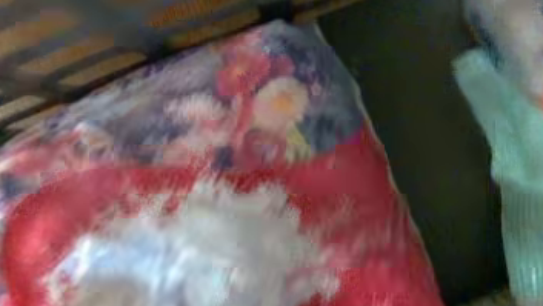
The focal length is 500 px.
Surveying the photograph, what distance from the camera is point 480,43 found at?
0.191 metres

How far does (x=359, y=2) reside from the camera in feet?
0.627

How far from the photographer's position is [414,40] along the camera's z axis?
193 mm

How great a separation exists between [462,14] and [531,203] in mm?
71

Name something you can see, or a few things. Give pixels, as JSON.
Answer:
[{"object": "red-and-purple packet", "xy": [213, 248]}]

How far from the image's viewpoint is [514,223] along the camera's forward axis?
188 mm

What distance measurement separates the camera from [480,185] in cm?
19.7

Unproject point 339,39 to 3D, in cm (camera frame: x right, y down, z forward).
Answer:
(2.4, -4.1, 19.2)

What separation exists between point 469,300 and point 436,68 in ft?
0.293

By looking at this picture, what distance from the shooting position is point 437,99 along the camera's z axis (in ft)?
0.640

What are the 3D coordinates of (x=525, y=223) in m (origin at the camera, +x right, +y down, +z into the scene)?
(0.088, 0.025, 0.184)

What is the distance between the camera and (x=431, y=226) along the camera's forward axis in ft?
0.654

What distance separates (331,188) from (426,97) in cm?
8.4

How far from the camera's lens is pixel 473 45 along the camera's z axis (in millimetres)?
193
